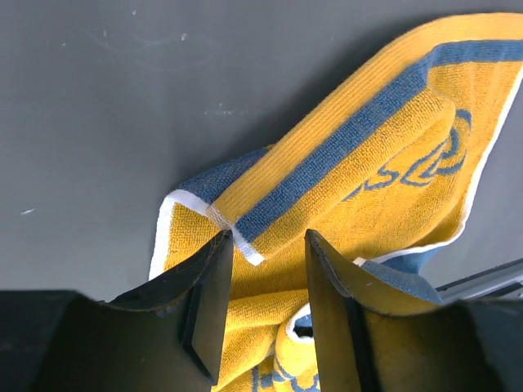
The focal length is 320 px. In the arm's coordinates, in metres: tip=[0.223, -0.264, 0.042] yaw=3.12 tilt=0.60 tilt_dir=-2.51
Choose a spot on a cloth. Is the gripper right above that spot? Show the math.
Cloth: pixel (400, 143)
Where the gripper would land: (267, 237)
Offset right in the image: about 0.066 m
Offset up in the image: about 0.037 m
Image right, in the arm's axes = (cos(yaw), sin(yaw)) = (cos(3.12), sin(3.12)) = (-1.000, 0.022)
Image up, in the arm's axes = (-sin(yaw), cos(yaw)) = (-0.022, -1.000)
Move = offset right * image right + offset up * image up = 0.066 * (-1.000, 0.022) + 0.037 * (-0.022, -1.000) = (-0.067, -0.036) m
New position = tip + move = (0.223, -0.264) + (-0.067, -0.036) = (0.156, -0.300) m
Distance to move = sqrt((-0.067)^2 + (-0.036)^2) = 0.076 m
Lined up (within 0.02 m)? 0.076 >= 0.02, so no
